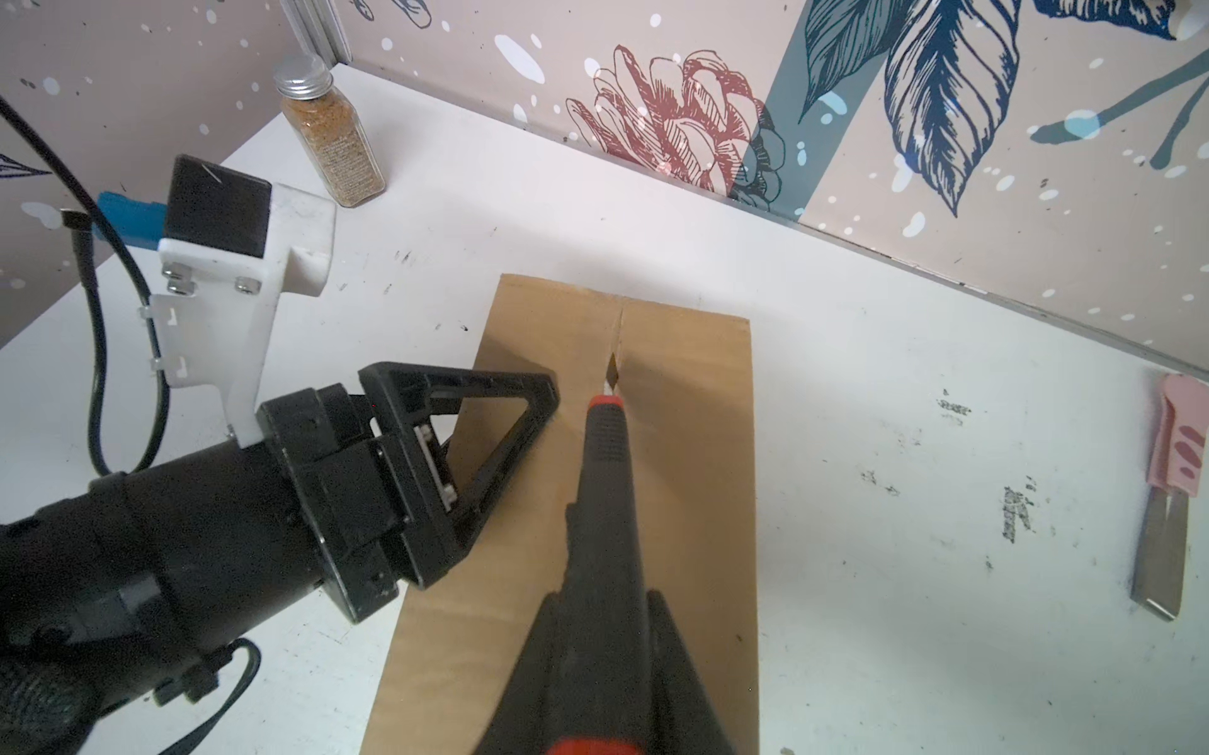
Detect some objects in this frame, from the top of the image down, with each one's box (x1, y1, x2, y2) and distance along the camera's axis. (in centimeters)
glass spice jar: [274, 53, 385, 208]; 37.3 cm
brown paper bag: [362, 276, 758, 755]; 19.7 cm

